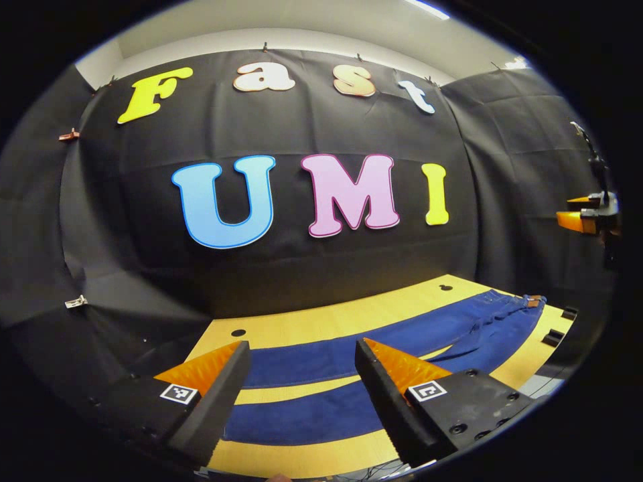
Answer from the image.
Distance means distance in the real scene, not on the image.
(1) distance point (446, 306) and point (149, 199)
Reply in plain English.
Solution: ~1049 millimeters
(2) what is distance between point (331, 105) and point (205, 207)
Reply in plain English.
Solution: Roughly 605 millimeters.
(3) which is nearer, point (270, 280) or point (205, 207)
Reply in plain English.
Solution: The nearer one is point (205, 207).
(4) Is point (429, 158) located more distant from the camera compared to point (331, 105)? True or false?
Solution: True.
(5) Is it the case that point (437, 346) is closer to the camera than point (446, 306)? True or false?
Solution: True.
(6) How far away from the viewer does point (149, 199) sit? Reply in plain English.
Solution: The camera is 510 millimeters from point (149, 199).
